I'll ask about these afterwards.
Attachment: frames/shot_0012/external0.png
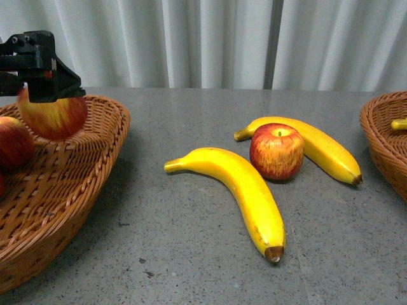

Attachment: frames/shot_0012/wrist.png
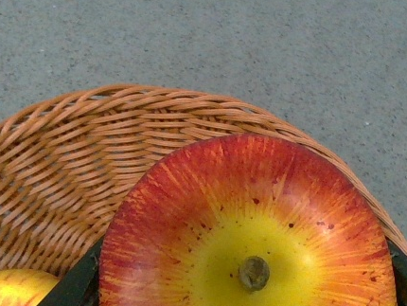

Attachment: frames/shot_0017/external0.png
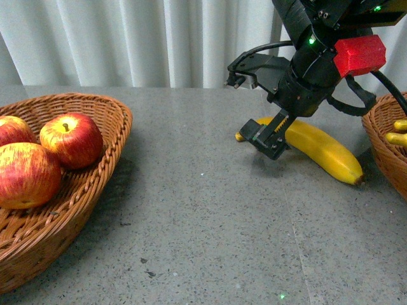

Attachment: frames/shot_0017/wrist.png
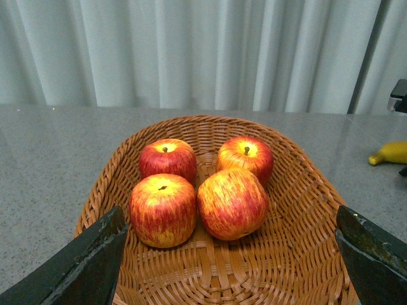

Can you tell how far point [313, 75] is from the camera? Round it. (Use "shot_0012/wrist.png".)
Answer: 0.32 meters.
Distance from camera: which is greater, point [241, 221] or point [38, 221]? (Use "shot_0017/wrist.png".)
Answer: Point [38, 221].
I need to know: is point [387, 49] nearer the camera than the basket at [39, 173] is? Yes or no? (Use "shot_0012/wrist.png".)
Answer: No.
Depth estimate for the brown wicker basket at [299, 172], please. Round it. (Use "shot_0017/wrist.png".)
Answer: 0.30 meters.
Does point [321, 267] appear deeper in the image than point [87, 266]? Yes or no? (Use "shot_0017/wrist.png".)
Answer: Yes.
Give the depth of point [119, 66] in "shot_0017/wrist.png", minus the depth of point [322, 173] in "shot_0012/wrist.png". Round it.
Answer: 0.53 meters.
